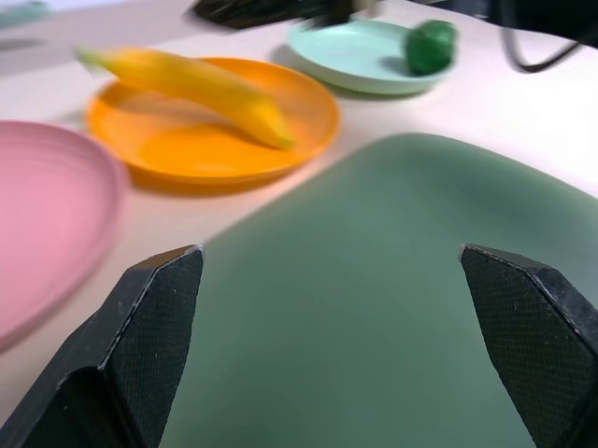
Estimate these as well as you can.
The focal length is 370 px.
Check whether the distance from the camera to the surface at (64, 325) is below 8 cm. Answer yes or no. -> No.
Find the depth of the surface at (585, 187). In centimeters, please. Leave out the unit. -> 28.2
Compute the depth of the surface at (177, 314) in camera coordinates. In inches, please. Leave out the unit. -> 3.2
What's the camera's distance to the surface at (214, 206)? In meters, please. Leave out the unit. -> 0.243
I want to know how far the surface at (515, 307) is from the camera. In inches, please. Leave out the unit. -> 3.0
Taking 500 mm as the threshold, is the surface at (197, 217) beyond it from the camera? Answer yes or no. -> No.
